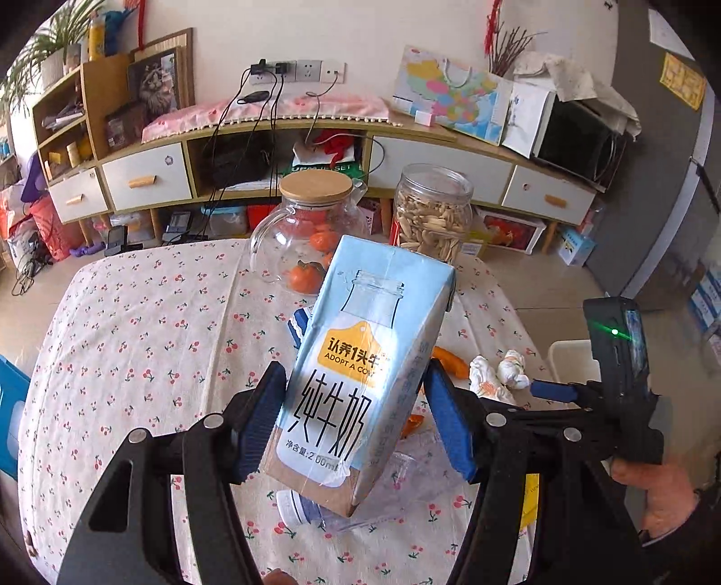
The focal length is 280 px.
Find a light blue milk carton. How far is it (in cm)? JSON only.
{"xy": [384, 299], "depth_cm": 10.5}
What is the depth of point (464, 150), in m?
0.711
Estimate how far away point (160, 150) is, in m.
0.604
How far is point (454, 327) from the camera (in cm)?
32.9
